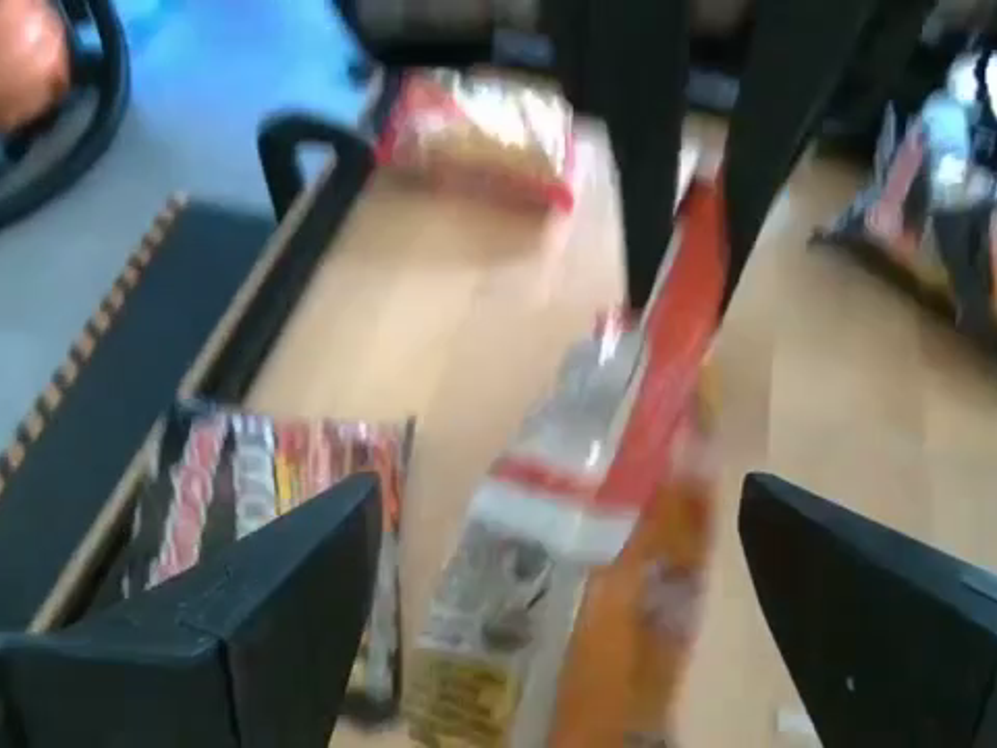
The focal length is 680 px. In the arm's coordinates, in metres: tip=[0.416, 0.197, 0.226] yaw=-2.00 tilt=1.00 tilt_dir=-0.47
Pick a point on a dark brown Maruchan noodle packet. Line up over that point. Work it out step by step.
Dark brown Maruchan noodle packet: pixel (973, 231)
Spot straight below the gripper: (487, 741)
Error right in the image: about 0.279 m
Error up in the image: about 0.256 m
Image right, in the arm's axes = (cos(yaw), sin(yaw)) = (cos(-2.00), sin(-2.00)) = (-0.416, -0.909)
Image up, in the arm's axes = (-sin(yaw), cos(yaw)) = (0.909, -0.416)
Move = error right * image right + error up * image up = 0.279 * (-0.416, -0.909) + 0.256 * (0.909, -0.416) = (0.117, -0.360) m
Target = tip + move = (0.416, 0.197) + (0.117, -0.360) = (0.533, -0.163) m
Distance to move = sqrt(0.117^2 + (-0.360)^2) = 0.379 m
Already lined up (within 0.02 m)? 0.379 >= 0.02, so no
